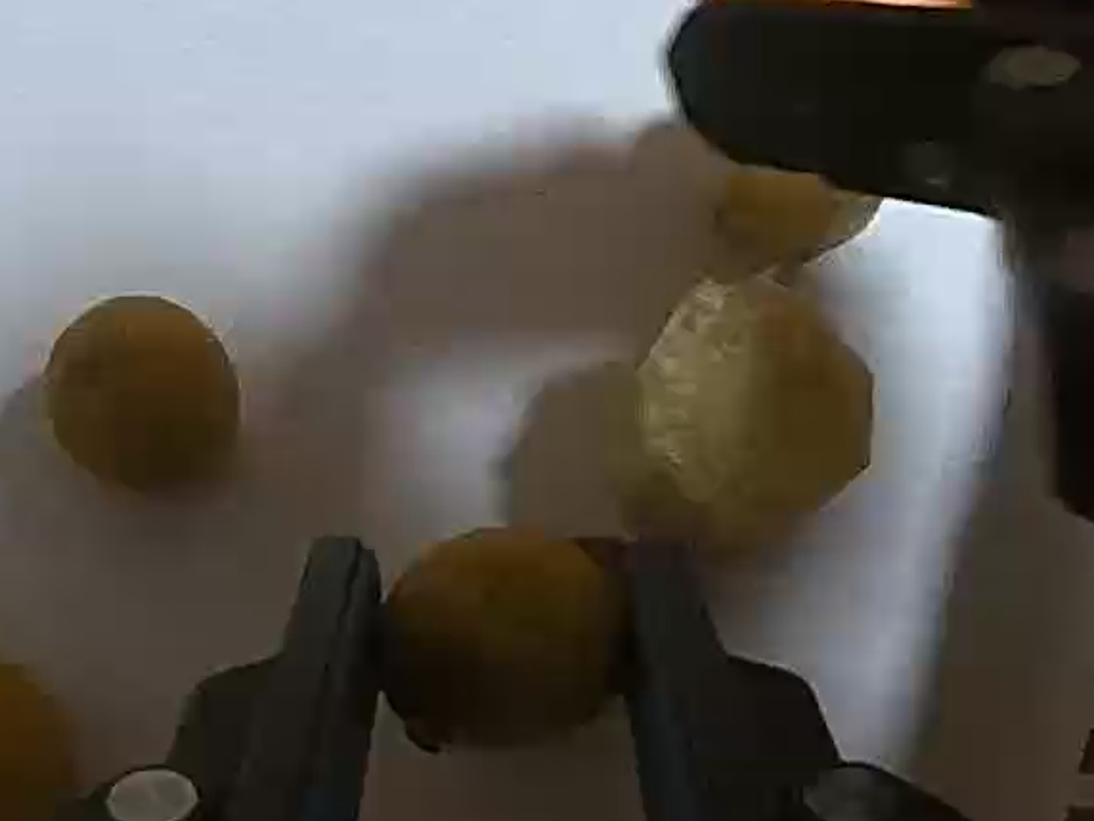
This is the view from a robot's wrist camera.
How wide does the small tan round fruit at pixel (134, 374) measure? roughly 2.5 cm
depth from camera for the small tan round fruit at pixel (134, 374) roughly 14.0 cm
